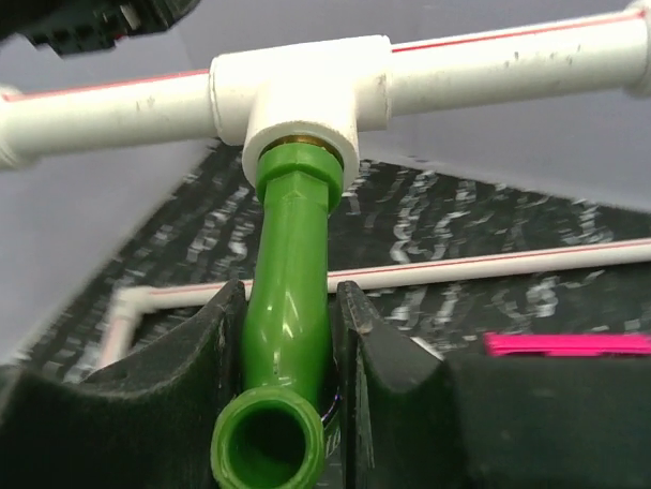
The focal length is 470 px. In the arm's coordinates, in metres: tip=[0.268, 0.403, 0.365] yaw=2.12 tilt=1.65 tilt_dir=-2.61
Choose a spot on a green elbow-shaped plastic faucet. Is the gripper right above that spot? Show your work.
Green elbow-shaped plastic faucet: pixel (270, 430)
Spot straight below the gripper: (292, 291)
Offset right in the picture: about 0.000 m
Offset up in the picture: about -0.052 m
Picture right, in the arm's axes = (cos(yaw), sin(yaw)) = (cos(2.12), sin(2.12)) = (-0.522, 0.853)
Picture up, in the arm's axes = (-sin(yaw), cos(yaw)) = (-0.853, -0.522)
Move = offset right * picture right + offset up * picture up = 0.000 * (-0.522, 0.853) + (-0.052) * (-0.853, -0.522) = (0.044, 0.027) m
Target = tip + move = (0.268, 0.403) + (0.044, 0.027) = (0.312, 0.430) m
Distance to move = sqrt(0.044^2 + 0.027^2) = 0.052 m
Lined up (within 0.02 m)? 0.052 >= 0.02, so no
